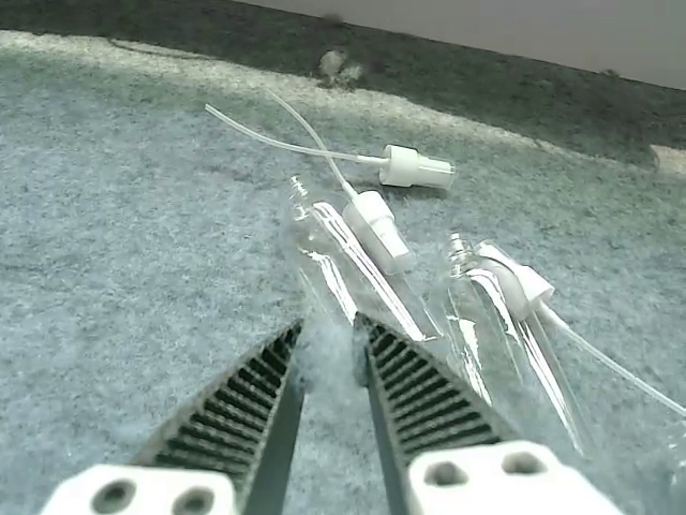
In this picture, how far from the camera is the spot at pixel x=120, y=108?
Approximately 29.4 centimeters
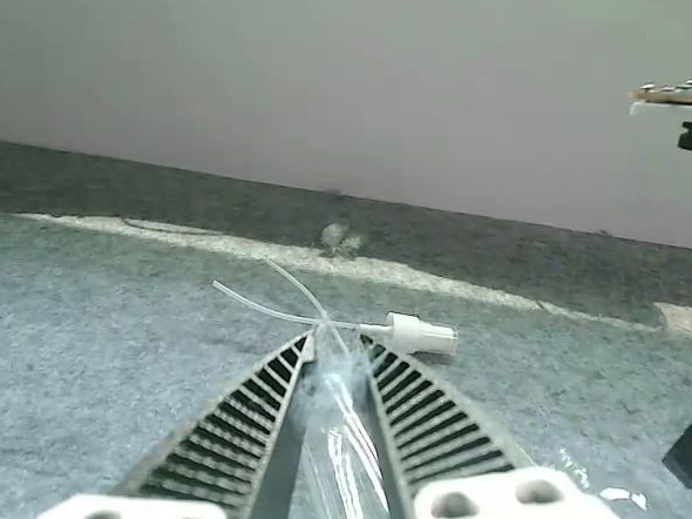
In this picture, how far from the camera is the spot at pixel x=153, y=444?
Approximately 23.9 centimeters
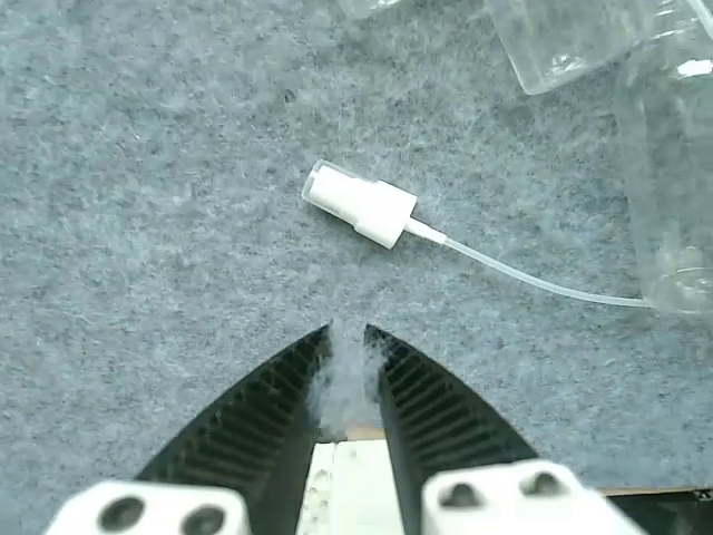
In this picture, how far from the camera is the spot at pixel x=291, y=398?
Approximately 11.1 centimeters
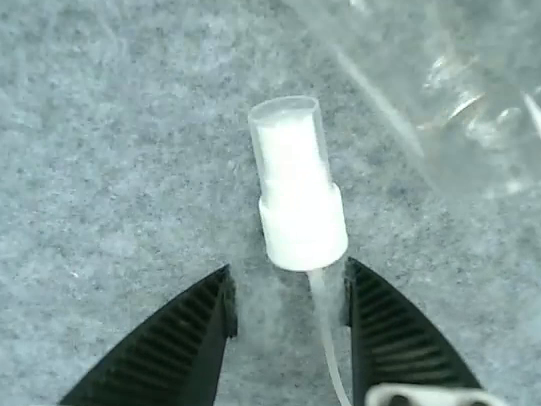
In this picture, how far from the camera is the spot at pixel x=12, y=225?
Approximately 13.5 centimeters
